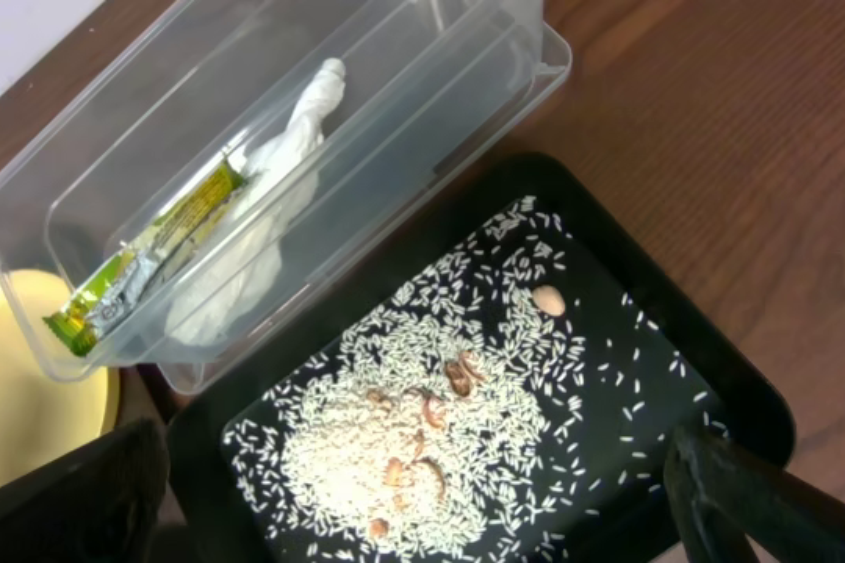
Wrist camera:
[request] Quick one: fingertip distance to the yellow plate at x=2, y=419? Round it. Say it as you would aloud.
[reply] forty centimetres
